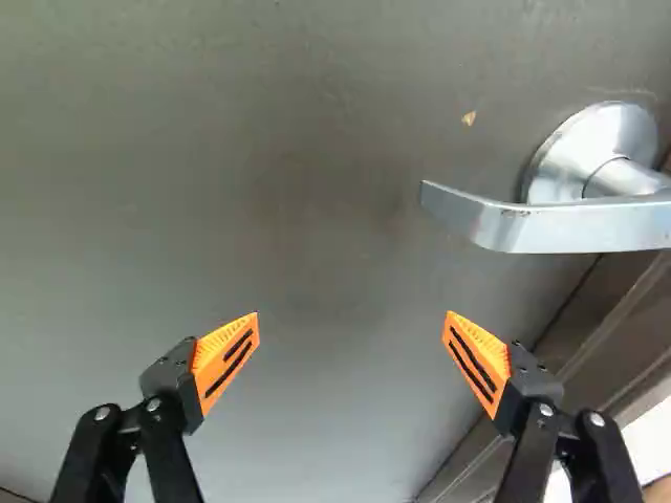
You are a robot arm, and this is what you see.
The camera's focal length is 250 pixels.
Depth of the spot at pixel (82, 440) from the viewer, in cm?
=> Around 8.8 cm
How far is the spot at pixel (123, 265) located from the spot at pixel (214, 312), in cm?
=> Around 7.1 cm
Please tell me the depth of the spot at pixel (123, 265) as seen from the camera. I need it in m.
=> Around 0.177 m
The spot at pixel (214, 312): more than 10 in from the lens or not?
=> No
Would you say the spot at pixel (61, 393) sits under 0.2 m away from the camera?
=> No
